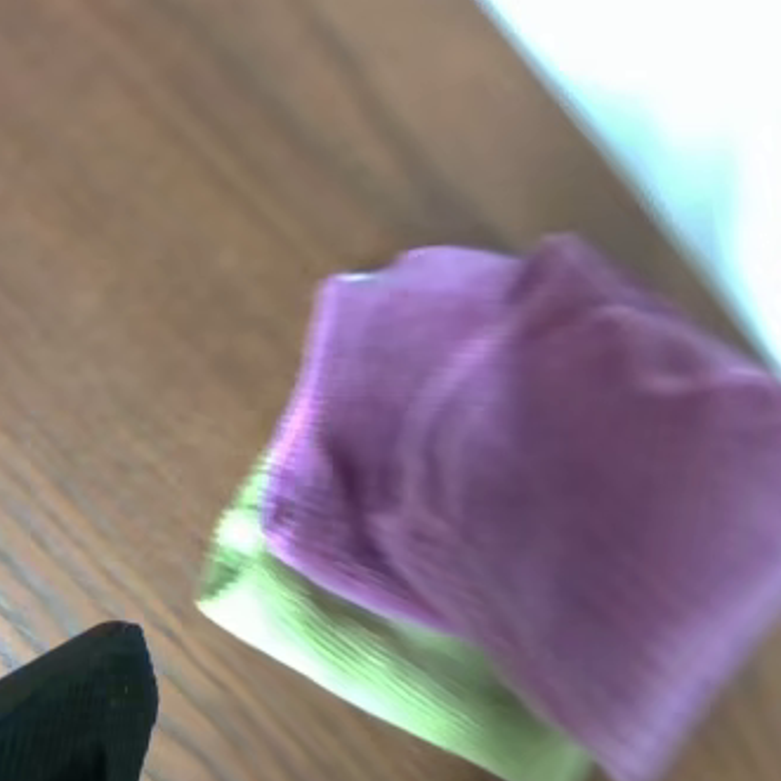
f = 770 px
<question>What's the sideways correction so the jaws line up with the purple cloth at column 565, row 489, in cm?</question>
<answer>right by 2.4</answer>
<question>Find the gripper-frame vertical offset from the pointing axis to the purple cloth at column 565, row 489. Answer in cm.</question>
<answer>down by 6.2</answer>
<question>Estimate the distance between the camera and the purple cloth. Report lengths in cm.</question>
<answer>23.7</answer>
